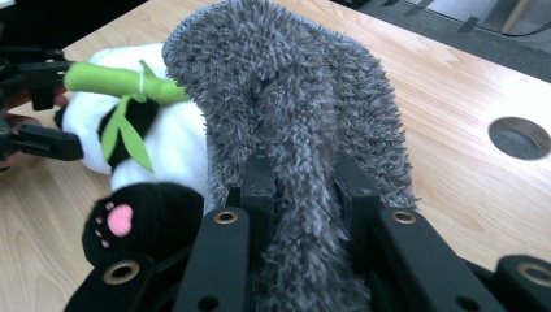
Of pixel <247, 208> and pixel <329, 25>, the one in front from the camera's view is pixel <247, 208>.
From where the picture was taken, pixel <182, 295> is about 4.9 cm away.
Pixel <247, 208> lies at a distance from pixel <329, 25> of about 37.3 cm.
